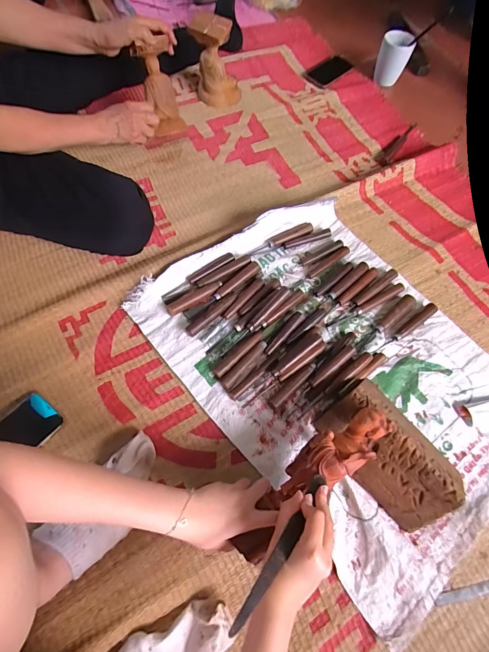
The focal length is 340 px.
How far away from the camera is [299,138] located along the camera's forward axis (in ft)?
2.934

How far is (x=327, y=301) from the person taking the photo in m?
0.663

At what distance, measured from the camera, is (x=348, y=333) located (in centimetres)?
63.6

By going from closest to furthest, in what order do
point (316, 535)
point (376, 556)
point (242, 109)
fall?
point (316, 535) → point (376, 556) → point (242, 109)

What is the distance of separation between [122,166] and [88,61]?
21.2 centimetres

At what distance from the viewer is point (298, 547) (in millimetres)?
362

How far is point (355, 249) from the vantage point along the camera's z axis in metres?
0.724

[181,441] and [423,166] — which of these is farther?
[423,166]

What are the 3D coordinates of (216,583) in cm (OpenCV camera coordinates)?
(-3.9, 35.9, 47.0)

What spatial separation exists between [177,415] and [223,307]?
21.3 centimetres

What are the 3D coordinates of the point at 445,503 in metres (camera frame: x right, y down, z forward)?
(0.283, 0.250, 0.474)

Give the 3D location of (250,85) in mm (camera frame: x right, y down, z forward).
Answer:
(16, -674, 945)

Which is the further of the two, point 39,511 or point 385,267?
point 385,267

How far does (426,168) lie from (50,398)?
3.143 ft

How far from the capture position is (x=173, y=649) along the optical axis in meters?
0.431

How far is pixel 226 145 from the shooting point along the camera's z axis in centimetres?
84.6

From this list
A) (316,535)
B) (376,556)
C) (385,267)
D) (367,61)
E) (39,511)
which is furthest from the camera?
(367,61)

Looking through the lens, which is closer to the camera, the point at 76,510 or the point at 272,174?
the point at 76,510

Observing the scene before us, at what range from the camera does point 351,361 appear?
1.964 feet

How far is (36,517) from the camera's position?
0.315 metres

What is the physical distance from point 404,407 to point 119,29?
0.871 m

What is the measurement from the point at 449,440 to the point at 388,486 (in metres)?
0.145

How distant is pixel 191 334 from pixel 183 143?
1.686 ft
